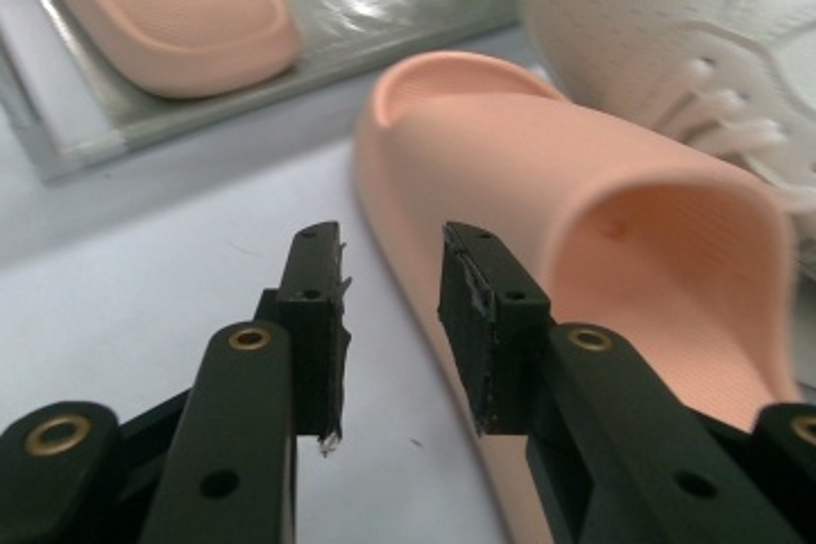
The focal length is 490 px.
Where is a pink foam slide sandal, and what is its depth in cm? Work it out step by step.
Pixel: (196, 48)
Edge pixels: (100, 48), (298, 48)
Apparent span = 298 - 100 = 198 px
Physical span ~ 9.0 cm
Depth = focal length * physical span / apparent span = 490 * 9.0 / 198 = 22.3 cm
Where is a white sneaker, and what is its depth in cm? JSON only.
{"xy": [715, 71], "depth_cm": 15.4}
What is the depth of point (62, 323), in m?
0.166
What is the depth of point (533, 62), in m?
0.280
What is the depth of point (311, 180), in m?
0.214
